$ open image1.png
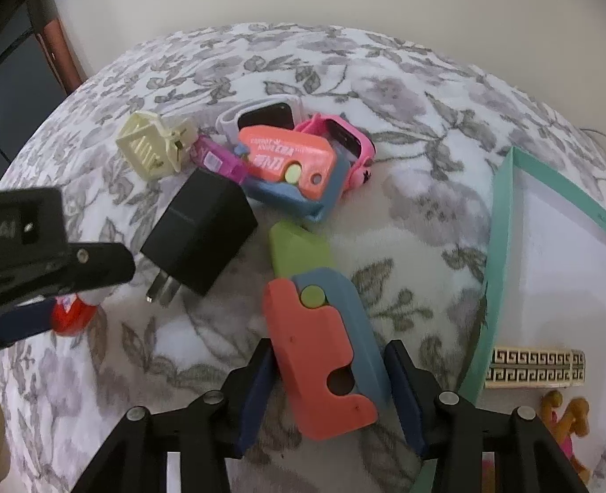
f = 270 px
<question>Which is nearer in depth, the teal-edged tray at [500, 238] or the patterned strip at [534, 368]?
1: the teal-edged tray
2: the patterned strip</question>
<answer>2</answer>
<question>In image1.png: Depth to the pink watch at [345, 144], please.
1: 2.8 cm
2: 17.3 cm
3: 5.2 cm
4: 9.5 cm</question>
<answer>2</answer>
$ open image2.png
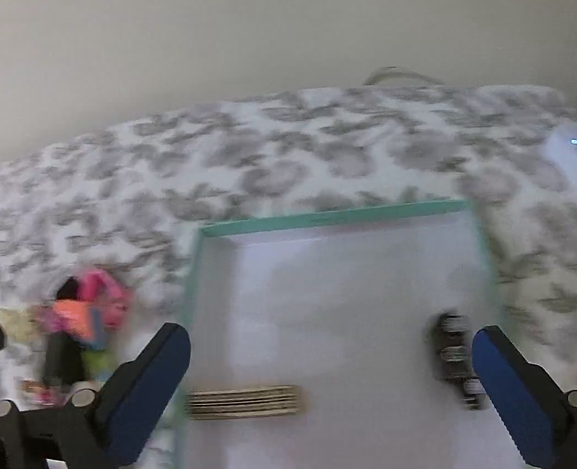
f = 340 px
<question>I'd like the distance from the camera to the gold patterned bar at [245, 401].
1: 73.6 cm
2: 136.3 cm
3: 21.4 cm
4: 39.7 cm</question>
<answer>3</answer>
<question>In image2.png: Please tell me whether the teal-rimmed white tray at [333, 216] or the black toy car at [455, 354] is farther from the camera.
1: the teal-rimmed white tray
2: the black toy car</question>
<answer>1</answer>
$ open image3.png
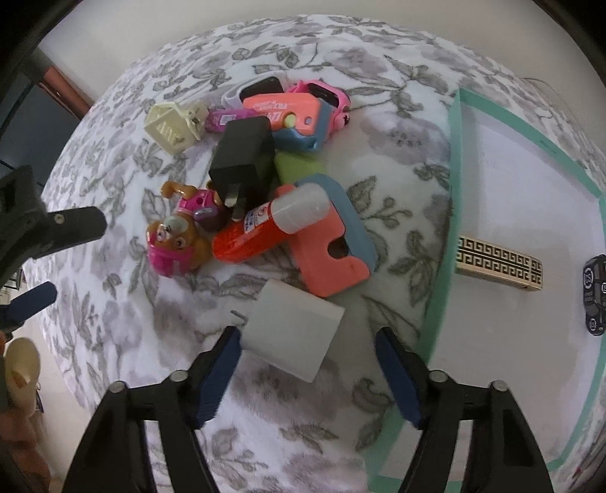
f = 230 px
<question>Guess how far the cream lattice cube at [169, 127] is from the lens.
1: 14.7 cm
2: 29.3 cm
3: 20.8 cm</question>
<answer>1</answer>
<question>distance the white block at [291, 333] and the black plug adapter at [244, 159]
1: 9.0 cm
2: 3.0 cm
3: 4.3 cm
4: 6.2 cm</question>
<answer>1</answer>
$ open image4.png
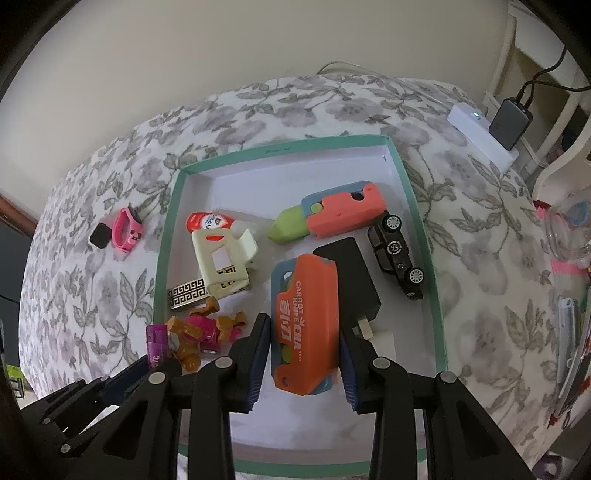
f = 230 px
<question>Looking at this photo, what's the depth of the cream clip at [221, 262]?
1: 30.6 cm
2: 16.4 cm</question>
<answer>2</answer>
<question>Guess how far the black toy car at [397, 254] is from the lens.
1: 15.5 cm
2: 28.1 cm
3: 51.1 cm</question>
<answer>1</answer>
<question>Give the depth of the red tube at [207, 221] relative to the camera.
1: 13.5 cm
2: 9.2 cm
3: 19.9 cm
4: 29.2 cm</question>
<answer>3</answer>
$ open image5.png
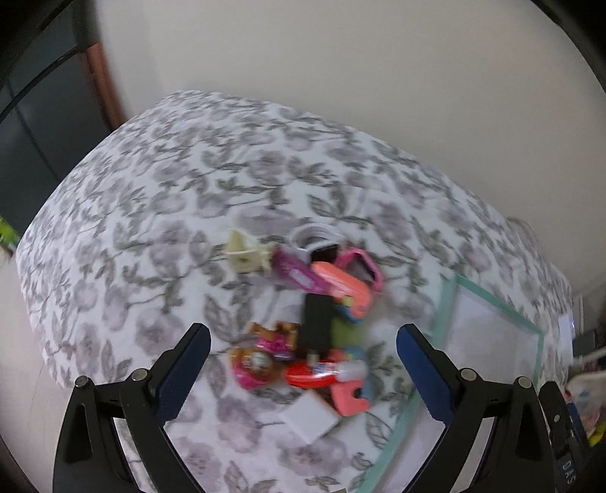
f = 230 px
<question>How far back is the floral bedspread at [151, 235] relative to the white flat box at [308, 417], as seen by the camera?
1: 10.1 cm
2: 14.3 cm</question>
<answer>1</answer>
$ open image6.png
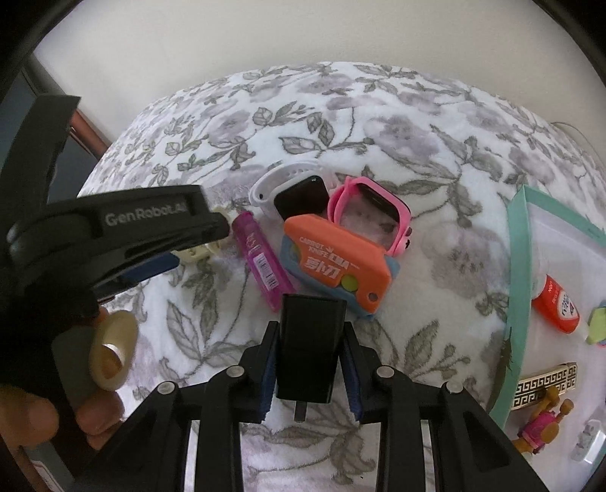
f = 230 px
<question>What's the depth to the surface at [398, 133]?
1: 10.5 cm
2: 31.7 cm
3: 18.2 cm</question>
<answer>3</answer>
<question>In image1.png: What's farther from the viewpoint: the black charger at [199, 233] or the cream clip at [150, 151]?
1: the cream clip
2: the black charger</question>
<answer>1</answer>
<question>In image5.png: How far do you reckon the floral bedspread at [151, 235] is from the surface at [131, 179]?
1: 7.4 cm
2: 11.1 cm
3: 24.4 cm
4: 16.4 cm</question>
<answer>4</answer>
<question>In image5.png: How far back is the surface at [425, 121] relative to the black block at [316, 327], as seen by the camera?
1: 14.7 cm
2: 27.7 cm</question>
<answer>1</answer>
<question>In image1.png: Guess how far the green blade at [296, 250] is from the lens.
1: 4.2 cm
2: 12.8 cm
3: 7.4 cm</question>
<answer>2</answer>
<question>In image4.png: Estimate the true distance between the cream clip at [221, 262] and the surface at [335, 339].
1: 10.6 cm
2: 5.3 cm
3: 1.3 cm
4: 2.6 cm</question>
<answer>1</answer>
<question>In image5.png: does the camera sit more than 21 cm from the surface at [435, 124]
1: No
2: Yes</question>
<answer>2</answer>
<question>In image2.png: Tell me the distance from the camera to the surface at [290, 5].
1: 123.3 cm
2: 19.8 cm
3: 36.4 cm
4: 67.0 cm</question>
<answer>3</answer>
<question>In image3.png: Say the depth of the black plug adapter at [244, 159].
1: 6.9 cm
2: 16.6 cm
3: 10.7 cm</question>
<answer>3</answer>
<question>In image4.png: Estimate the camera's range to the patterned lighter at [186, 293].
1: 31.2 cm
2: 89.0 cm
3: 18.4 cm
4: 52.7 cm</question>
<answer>3</answer>
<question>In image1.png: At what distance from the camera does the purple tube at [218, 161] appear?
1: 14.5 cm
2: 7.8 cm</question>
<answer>1</answer>
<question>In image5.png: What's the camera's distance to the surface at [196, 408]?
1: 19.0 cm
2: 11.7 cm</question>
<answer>1</answer>
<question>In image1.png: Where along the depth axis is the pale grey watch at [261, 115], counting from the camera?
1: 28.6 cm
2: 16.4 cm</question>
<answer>2</answer>
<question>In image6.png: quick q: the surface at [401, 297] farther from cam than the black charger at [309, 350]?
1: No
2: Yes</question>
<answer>2</answer>
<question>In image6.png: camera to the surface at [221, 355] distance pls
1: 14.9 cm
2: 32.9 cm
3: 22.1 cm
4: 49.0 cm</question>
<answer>1</answer>
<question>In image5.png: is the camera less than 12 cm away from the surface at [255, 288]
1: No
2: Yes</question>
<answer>1</answer>
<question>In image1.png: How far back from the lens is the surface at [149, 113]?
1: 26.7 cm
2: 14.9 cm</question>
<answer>2</answer>
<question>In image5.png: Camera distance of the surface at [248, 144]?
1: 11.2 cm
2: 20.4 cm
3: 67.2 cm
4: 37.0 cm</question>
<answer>4</answer>
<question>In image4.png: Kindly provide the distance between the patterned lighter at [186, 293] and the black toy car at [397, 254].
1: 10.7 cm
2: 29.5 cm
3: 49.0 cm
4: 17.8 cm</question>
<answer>4</answer>
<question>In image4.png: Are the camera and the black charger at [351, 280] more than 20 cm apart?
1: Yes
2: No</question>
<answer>2</answer>
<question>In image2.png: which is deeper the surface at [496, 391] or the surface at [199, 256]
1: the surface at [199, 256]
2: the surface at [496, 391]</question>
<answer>1</answer>
